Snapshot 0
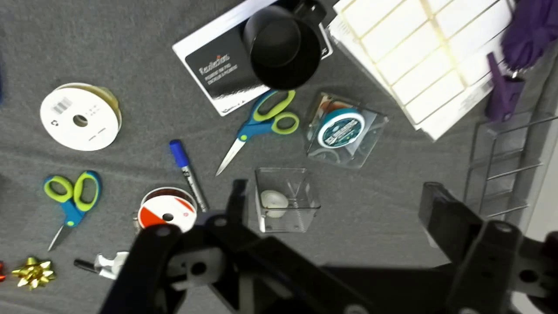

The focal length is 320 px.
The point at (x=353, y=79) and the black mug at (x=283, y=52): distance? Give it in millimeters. 145 mm.
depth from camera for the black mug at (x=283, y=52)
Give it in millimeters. 430 mm.
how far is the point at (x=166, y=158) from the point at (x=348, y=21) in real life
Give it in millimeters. 359 mm.
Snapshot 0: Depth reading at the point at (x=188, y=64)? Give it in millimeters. 447 mm.
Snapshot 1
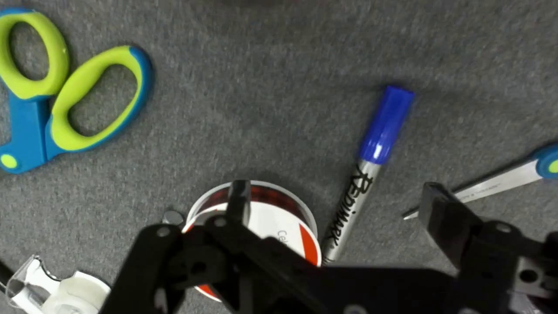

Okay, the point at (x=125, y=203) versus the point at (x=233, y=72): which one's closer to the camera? The point at (x=233, y=72).
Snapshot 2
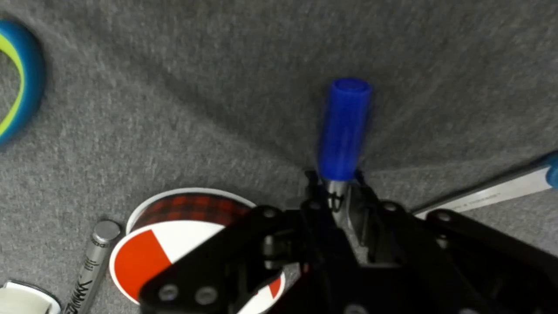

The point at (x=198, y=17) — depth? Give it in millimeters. 125 mm.
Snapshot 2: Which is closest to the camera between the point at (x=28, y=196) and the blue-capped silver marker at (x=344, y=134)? The blue-capped silver marker at (x=344, y=134).
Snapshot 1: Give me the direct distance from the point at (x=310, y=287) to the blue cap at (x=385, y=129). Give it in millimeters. 130 mm.
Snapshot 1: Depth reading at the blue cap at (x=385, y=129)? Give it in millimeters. 185 mm.
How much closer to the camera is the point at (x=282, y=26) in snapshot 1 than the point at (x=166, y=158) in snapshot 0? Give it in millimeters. 363 mm.
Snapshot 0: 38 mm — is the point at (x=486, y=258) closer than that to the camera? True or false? False.
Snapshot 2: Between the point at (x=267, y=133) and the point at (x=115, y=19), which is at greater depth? The point at (x=267, y=133).
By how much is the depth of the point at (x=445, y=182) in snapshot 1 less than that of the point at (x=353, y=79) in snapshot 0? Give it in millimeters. 303 mm.
